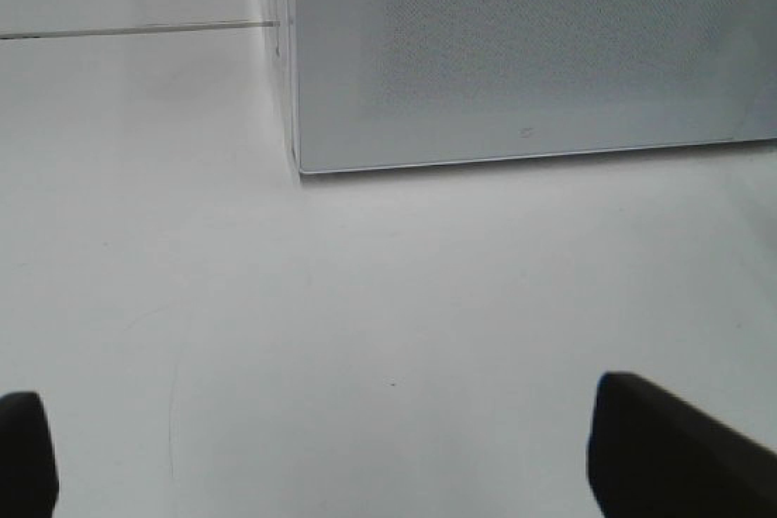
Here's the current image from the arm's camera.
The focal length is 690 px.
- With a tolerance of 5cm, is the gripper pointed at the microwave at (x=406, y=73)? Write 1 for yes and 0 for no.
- 0
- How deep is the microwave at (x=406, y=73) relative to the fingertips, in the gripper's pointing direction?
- In the pointing direction, the distance still to close between the jaws and the microwave at (x=406, y=73) is 40.7cm.
